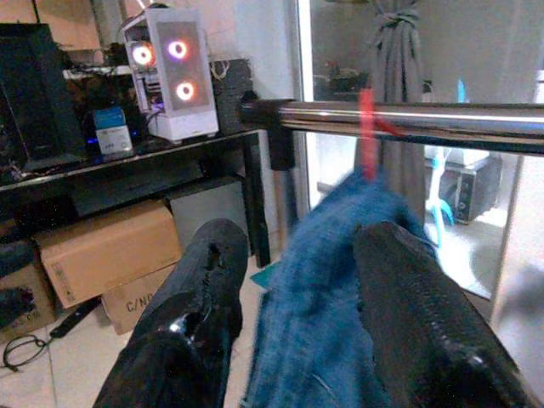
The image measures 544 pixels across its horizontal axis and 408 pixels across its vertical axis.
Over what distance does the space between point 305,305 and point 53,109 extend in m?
1.01

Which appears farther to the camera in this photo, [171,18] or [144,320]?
[171,18]

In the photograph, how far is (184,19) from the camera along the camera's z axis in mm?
1081

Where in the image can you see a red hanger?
[368, 128]

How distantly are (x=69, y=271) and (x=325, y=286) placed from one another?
1.19 m

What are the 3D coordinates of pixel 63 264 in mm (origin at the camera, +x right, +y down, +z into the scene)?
(-684, 204, 1114)

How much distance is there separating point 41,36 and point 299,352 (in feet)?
3.42

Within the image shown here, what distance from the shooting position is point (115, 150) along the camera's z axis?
1173 mm

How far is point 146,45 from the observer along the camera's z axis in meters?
1.12

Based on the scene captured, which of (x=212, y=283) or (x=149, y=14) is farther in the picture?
(x=149, y=14)

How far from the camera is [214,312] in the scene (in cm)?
6.7

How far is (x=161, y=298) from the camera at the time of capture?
66mm

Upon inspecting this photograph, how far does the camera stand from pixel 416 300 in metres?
0.06

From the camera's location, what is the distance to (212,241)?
83 millimetres

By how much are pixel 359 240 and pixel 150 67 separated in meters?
1.24

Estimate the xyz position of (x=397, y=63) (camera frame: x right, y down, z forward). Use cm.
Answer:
(36.9, -41.4, 102.6)

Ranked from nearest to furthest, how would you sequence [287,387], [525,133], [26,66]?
[525,133] → [287,387] → [26,66]

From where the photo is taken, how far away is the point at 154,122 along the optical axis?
1263mm
